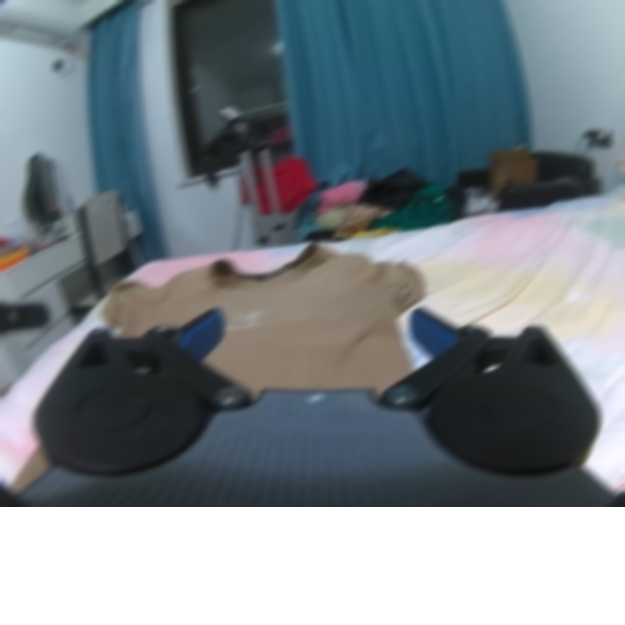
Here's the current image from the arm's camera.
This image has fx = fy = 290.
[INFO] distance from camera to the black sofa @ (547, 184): 3.2 feet
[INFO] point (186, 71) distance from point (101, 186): 3.5 feet
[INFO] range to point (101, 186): 5.7 feet
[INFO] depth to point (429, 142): 5.2 feet
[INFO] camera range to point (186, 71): 5.5 feet
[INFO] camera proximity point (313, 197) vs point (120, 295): Point (120, 295)
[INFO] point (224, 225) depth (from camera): 6.1 feet
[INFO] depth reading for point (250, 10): 5.0 feet
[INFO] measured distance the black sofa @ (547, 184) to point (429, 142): 2.6 feet
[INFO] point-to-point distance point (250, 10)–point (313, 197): 4.8 feet
